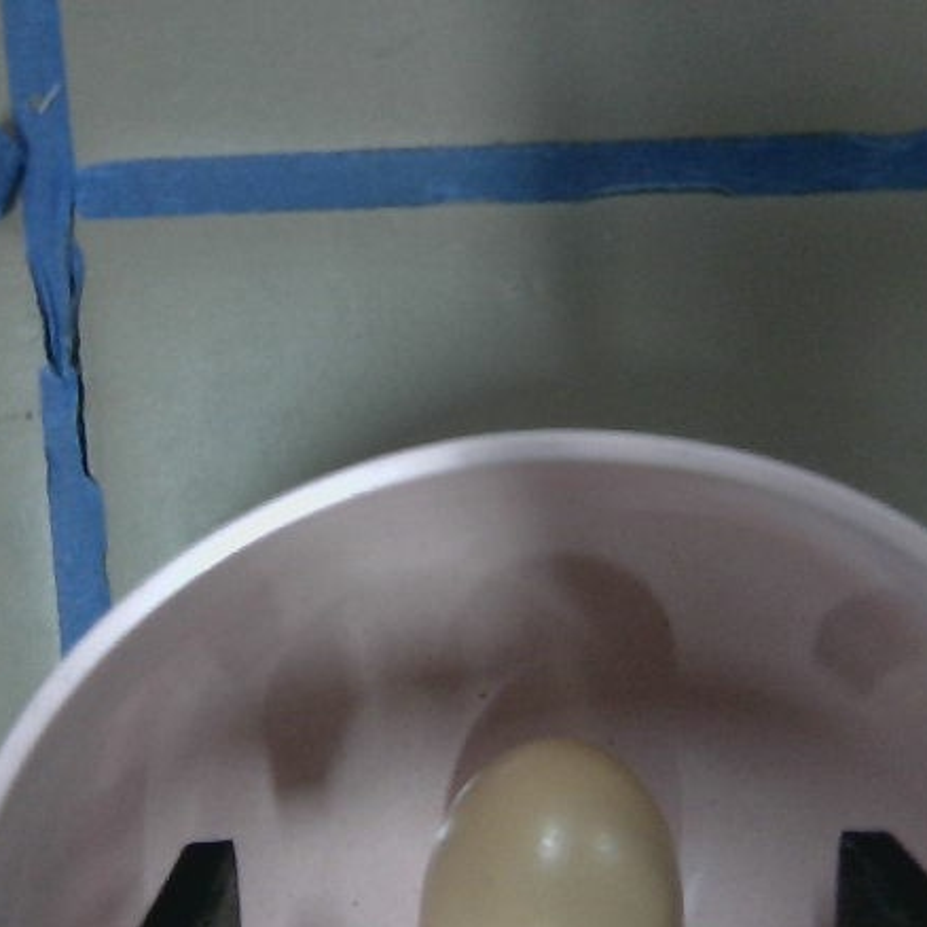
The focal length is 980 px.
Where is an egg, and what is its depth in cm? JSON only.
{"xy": [549, 894], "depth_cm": 14.9}
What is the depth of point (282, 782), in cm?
17.0
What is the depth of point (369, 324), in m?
0.173
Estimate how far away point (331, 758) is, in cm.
17.3
